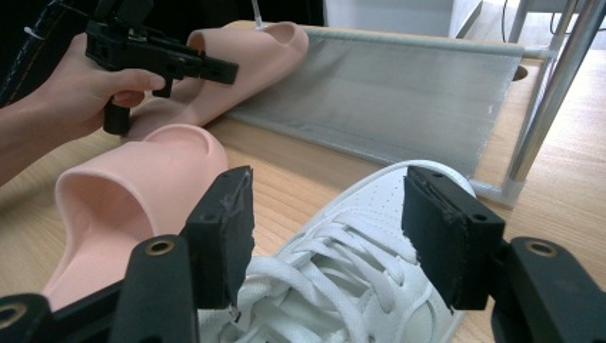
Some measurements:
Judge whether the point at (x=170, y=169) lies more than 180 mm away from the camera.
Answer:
yes
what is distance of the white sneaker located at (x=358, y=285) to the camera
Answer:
around 128 mm
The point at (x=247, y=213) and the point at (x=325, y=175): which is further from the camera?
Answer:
the point at (x=325, y=175)
